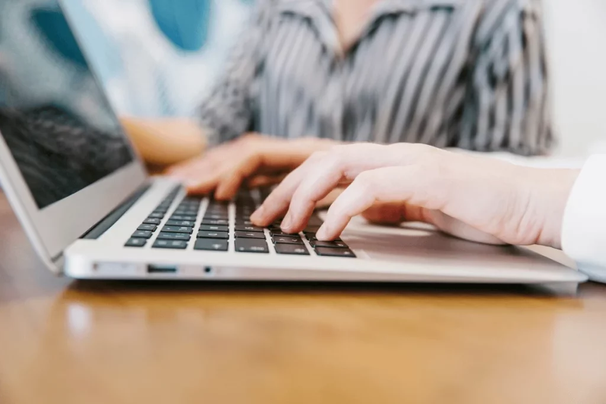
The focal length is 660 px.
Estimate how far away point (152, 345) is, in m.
0.226
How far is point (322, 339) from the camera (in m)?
0.236
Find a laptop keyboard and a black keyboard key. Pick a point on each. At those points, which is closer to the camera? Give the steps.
Laptop keyboard: pixel (226, 229), depth ≈ 31.7 cm
Black keyboard key: pixel (334, 252), depth ≈ 28.8 cm
Comparison: 28.8 < 31.7
Closer: black keyboard key
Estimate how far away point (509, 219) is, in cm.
31.3
